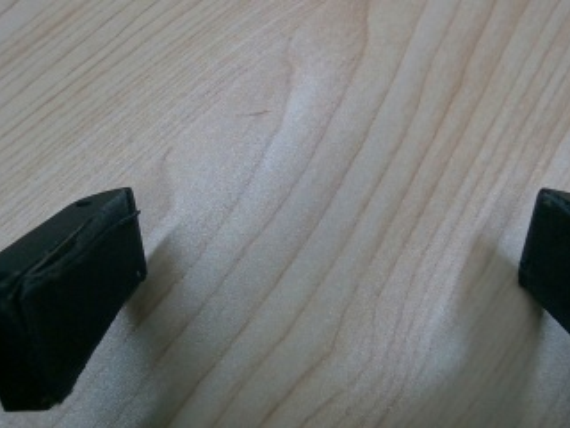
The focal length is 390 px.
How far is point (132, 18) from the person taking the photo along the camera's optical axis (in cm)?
12.8

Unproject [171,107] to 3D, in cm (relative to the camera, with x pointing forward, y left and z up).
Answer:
(11.4, 3.3, 3.1)

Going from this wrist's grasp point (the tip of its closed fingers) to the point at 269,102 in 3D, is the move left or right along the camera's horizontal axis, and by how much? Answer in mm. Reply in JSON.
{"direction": "left", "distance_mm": 20}

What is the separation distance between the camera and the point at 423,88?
0.114m

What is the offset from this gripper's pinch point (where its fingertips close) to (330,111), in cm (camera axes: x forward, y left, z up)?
(0.1, 0.2, 3.2)

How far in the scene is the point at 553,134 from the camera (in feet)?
0.348

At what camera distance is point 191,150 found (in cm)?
10.8

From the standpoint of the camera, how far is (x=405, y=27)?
0.123 meters

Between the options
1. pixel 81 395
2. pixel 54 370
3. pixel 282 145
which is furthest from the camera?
pixel 282 145

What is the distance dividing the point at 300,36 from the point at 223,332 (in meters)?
0.092

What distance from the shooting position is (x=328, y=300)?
3.58 inches

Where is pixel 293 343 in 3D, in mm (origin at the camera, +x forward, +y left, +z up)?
(88, -2, -29)

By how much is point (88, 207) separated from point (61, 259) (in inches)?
0.64

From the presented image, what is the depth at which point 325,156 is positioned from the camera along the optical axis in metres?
0.106

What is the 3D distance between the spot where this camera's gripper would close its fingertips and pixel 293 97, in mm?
39

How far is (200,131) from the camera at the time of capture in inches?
4.35

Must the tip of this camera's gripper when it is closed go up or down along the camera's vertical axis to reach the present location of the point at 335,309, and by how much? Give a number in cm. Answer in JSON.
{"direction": "down", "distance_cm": 2.0}

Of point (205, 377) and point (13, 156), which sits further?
point (13, 156)

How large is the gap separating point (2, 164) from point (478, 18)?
5.93 inches

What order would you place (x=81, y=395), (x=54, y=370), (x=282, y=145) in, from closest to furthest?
1. (x=54, y=370)
2. (x=81, y=395)
3. (x=282, y=145)

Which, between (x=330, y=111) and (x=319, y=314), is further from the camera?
(x=330, y=111)

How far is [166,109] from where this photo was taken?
114 millimetres

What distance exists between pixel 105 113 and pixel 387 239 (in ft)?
0.286

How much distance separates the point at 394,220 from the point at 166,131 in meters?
0.068

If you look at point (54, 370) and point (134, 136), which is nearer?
point (54, 370)

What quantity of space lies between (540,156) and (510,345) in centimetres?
5.3

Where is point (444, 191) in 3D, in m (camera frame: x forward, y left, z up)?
(0.101, -0.042, 0.006)
